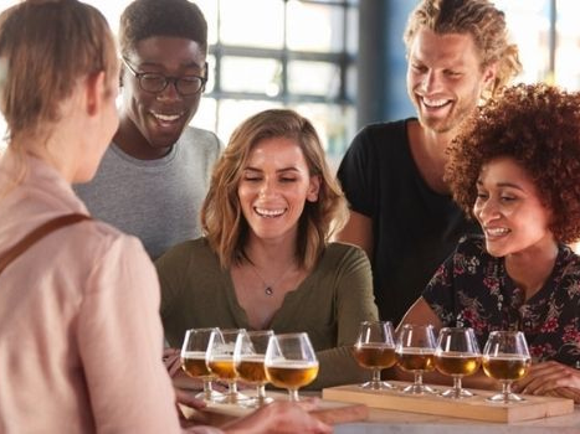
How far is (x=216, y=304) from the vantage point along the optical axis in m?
3.20

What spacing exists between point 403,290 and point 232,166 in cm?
61

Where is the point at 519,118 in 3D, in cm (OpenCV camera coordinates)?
(53, -23, 297)

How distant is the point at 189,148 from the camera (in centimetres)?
356

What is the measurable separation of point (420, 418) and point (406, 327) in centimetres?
25

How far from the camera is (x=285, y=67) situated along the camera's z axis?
46.6ft

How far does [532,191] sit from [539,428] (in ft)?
2.58

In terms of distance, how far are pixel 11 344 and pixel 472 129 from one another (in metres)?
1.68

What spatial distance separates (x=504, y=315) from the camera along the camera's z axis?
2.93 m

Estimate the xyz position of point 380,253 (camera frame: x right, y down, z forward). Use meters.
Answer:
(0.25, 0.10, 3.54)

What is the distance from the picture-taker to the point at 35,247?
158 centimetres

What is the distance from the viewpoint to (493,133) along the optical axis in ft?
9.78

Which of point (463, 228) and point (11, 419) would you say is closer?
point (11, 419)

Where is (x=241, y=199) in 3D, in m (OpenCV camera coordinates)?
(-0.12, -0.05, 3.23)

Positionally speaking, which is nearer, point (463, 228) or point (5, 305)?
point (5, 305)

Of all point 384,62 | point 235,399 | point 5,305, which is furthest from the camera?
point 384,62

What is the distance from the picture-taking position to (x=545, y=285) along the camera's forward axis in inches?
113

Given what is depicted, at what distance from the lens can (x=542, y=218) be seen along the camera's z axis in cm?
288

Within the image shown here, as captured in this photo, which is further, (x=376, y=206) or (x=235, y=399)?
(x=376, y=206)

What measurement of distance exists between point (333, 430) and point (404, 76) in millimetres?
11825

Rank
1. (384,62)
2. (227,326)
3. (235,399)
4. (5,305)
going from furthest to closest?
(384,62), (227,326), (235,399), (5,305)

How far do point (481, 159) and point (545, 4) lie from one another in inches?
476

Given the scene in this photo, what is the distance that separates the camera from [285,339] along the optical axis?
7.41ft
